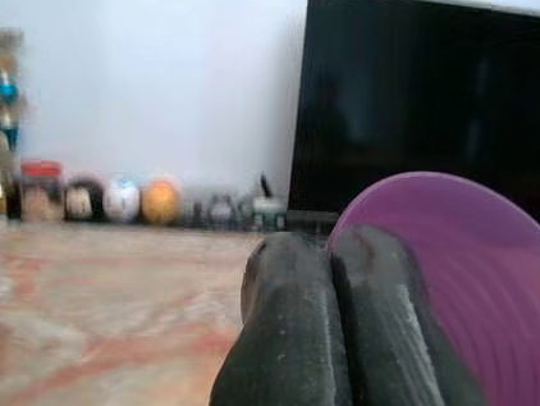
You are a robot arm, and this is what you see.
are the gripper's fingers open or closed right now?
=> closed, or very nearly
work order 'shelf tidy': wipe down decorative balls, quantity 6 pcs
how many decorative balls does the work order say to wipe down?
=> the work order says to wipe down 6 pcs.
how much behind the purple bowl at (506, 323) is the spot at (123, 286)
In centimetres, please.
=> about 50.2 cm
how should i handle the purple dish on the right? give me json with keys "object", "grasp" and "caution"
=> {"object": "purple dish", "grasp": "pinch it by the rim", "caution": "use a gentle grip and keep it from knocking the screen behind it"}
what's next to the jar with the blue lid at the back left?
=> the jar's lid is actually red, and there's a row of round, ball-like things to its right.
